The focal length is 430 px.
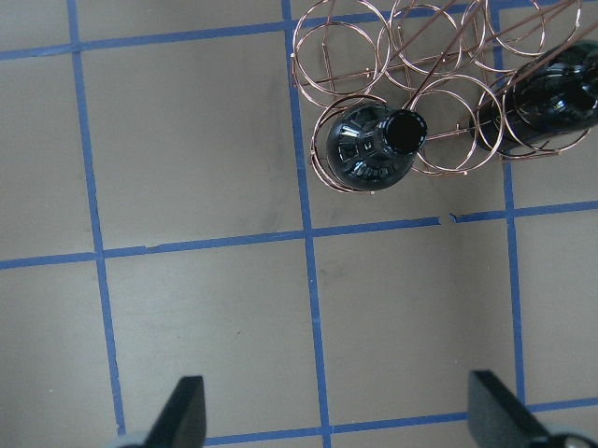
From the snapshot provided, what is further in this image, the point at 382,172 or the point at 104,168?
the point at 104,168

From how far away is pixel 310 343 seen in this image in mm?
516

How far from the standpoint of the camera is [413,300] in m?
0.514

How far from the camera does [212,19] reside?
0.490 metres

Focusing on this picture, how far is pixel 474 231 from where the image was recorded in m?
0.509

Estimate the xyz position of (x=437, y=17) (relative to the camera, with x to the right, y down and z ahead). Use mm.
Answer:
(152, -234, 493)

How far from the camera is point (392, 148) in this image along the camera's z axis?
250 mm

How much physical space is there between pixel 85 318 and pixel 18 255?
108 millimetres

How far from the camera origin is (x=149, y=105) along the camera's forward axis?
0.496 m

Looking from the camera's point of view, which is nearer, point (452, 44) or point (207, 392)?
point (452, 44)

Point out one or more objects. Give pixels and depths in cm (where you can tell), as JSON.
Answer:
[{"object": "basket", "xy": [360, 56], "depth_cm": 49.5}, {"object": "bottle", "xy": [369, 150]}]

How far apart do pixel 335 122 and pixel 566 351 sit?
413 millimetres

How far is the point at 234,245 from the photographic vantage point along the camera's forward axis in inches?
19.97

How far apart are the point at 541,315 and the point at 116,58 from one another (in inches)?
22.90

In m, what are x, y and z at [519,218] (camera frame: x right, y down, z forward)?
(0.254, -0.003, 0.509)

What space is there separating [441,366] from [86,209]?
0.459 meters

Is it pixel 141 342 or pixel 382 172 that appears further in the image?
pixel 141 342

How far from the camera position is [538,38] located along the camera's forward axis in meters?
0.494
